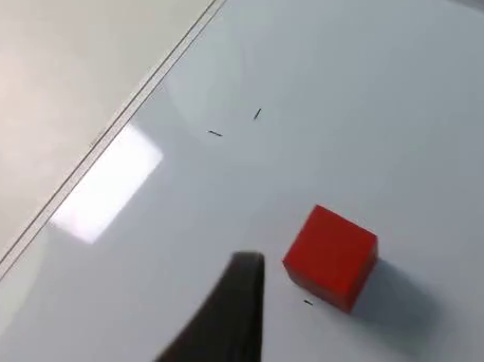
Does the whiteboard at (442, 121) need to be pushed right or left to be horizontally centred in the photo? Answer: Left
which way does the red cube at (331, 256) need to move to get to the whiteboard at (442, 121)? left or right? Answer: Right
relative to the whiteboard at (442, 121), is the red cube at (331, 256) down or up in the photo Answer: Down
Is a finger opening of 0.03 metres too small for the red cube at (331, 256)? Answer: Yes
